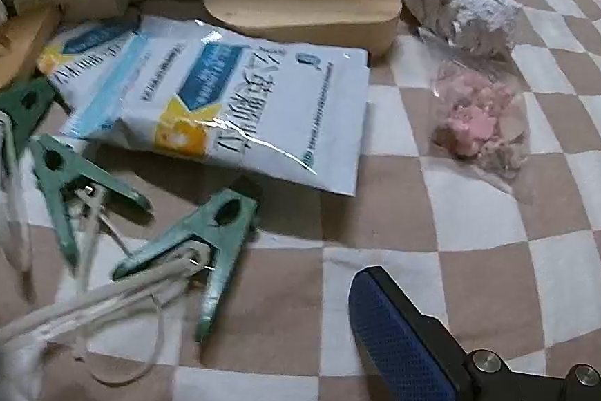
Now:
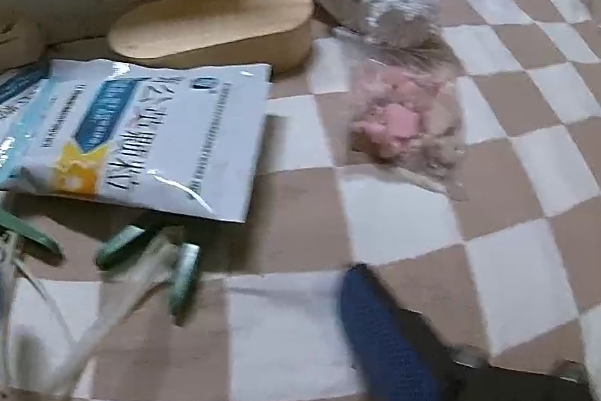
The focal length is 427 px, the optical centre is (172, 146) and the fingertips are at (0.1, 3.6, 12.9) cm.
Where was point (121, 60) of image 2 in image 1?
[220, 25]
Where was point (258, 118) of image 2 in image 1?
[361, 100]
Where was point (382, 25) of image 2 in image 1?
[465, 31]
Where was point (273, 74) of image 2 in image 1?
[369, 61]
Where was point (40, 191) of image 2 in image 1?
[134, 146]
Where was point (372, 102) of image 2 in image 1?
[457, 102]
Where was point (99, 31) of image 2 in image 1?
out of view
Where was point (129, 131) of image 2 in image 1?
[238, 94]
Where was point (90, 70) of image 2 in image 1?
[186, 31]
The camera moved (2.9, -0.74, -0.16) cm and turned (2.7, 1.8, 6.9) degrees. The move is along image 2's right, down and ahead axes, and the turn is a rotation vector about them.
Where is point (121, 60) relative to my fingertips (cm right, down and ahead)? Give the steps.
Same point in image 1: (220, 25)
Lens distortion: small
Without the rotation = (220, 25) rotated by (-2.7, -1.8, -6.9) degrees = (193, 43)
Shift in x = 193 − 121 = 72 px
Pixels from centre = 193 − 172 = 21 px
Depth = (focal length × move right − pixels from centre × move ahead) / shift = (427 × 2.9 − 21 × (-0.16)) / 72 = (1238.3 − (-3.36)) / 72 = 1241.66 / 72 = 17.2 cm
Right of the camera = (x − centre x) × depth / focal length = (121 − 172) × 17.2 / 427 = -2.1 cm
Down from the camera = (y − centre y) × depth / focal length = (60 − 146) × 17.2 / 427 = -3.5 cm
Offset = (right, down, depth) − fingertips = (-2.1, -3.5, 17.2) − (0.1, 3.6, 12.9) = (-2.2, -7.1, 4.3) cm
Would closing now pinch that exact spot? no
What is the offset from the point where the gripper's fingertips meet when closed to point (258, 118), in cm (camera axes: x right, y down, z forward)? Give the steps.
Same point in image 1: (361, 100)
Lens distortion: too large to triangulate
Depth ≈ 13.5 cm
Right of the camera = (x − centre x) × depth / focal length = (258 − 172) × 13.5 / 427 = 2.7 cm
Down from the camera = (y − centre y) × depth / focal length = (118 − 146) × 13.5 / 427 = -0.9 cm
Offset = (right, down, depth) − fingertips = (2.7, -0.9, 13.5) − (0.1, 3.6, 12.9) = (2.6, -4.5, 0.6) cm
Would closing now pinch that exact spot? no
